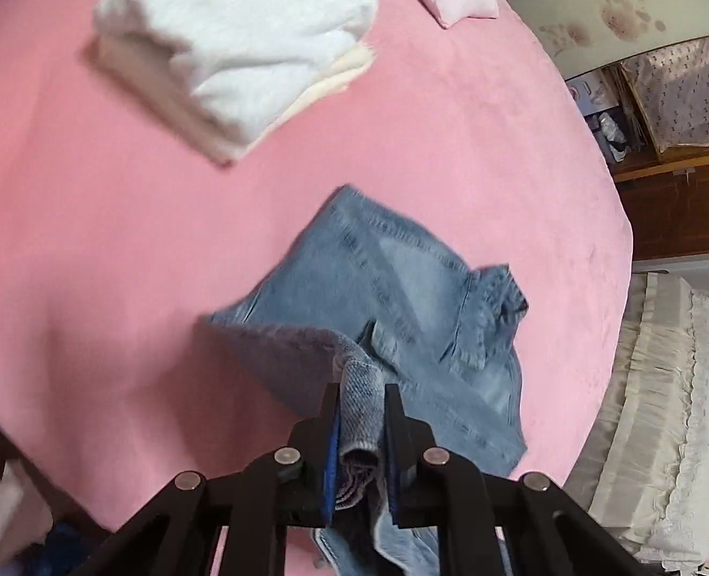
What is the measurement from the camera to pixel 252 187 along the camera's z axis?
1.251 feet

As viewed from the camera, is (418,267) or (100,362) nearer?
(100,362)

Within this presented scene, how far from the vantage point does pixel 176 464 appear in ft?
0.99

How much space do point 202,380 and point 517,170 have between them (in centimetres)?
76.0

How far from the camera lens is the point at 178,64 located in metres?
0.26

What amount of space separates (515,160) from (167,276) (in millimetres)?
749

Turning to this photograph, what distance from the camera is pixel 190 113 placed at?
0.32 metres

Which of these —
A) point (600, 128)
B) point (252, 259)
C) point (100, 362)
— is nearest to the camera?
point (100, 362)

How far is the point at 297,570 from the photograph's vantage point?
35.5 centimetres

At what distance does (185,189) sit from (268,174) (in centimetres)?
10.6

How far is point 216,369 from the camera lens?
344 millimetres

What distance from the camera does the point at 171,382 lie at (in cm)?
31.6

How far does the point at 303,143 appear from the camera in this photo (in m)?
0.42

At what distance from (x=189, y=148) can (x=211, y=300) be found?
0.611ft

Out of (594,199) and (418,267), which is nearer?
(418,267)

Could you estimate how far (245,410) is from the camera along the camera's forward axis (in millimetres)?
356

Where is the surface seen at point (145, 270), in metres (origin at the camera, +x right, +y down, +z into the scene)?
(-0.229, -0.023, 0.311)

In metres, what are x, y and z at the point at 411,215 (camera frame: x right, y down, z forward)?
(0.087, -0.113, 0.503)

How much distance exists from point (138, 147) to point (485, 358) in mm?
629

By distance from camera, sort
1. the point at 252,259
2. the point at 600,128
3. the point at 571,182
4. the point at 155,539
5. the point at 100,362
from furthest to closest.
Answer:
the point at 600,128
the point at 571,182
the point at 252,259
the point at 100,362
the point at 155,539

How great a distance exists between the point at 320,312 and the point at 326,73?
1.083 ft

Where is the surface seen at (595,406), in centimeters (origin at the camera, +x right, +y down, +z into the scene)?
(84.4, 40.6, 88.4)

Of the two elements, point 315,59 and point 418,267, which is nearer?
point 315,59
